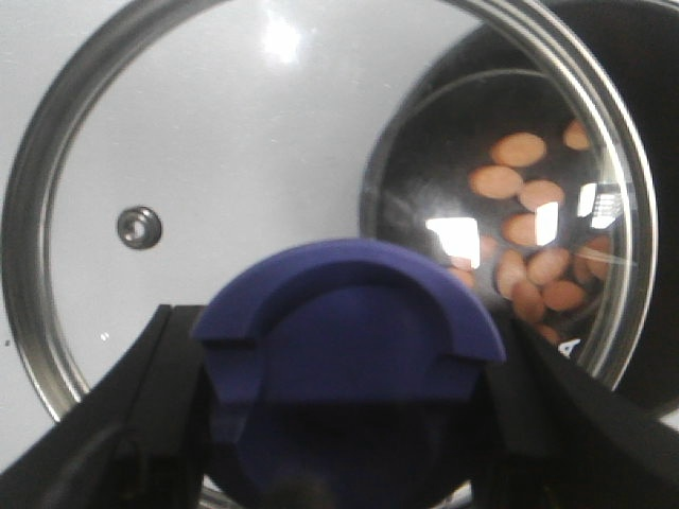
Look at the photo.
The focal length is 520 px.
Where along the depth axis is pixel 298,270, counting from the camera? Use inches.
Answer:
3.5 inches
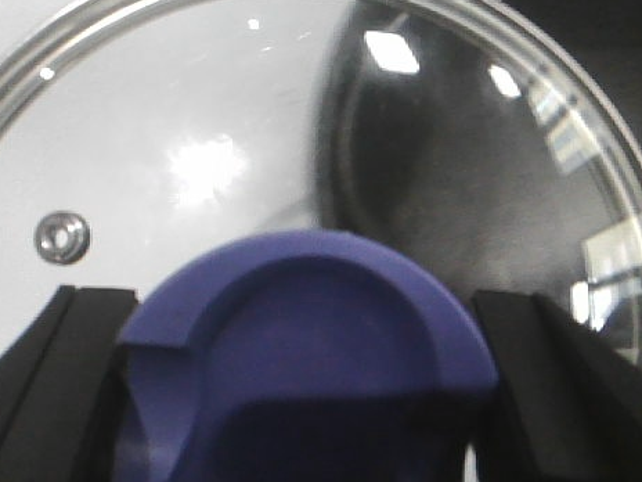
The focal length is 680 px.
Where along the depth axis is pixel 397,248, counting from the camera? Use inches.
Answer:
10.6 inches
